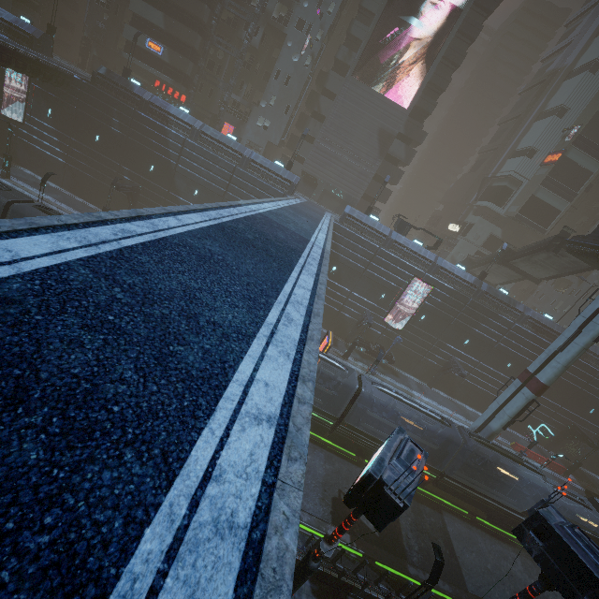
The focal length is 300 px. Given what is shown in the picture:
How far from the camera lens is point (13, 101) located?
3288cm

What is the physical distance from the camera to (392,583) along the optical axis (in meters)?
15.9

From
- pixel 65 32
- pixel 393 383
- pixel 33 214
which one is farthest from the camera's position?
pixel 65 32

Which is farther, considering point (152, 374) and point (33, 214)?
point (33, 214)

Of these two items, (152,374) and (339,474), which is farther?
(339,474)

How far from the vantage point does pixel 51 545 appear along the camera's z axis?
1775 millimetres

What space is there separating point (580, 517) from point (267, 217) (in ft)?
96.3

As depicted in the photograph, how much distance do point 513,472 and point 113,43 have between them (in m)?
65.4

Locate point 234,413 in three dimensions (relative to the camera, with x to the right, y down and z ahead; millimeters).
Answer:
(-713, 1247, 3283)

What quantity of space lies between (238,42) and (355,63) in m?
16.2

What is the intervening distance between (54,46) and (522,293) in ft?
306

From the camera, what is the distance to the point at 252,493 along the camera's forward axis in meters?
2.65

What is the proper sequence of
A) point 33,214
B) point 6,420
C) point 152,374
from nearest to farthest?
point 6,420 < point 152,374 < point 33,214

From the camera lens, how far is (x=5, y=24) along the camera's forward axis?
30.7m

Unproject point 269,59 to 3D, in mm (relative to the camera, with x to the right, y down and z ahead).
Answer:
(-4374, -34517, 43062)

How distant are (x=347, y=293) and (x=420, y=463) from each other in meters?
27.7

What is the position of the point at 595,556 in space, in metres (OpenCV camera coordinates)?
(8.45, 7.33, 8.55)

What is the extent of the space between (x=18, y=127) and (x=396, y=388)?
51.5 m

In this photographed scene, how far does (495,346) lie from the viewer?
35562 mm

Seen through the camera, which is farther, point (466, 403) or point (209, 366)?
point (466, 403)

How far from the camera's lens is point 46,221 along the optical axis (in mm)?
4680

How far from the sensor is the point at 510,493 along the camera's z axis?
23.0 metres

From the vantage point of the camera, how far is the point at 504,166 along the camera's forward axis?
163ft
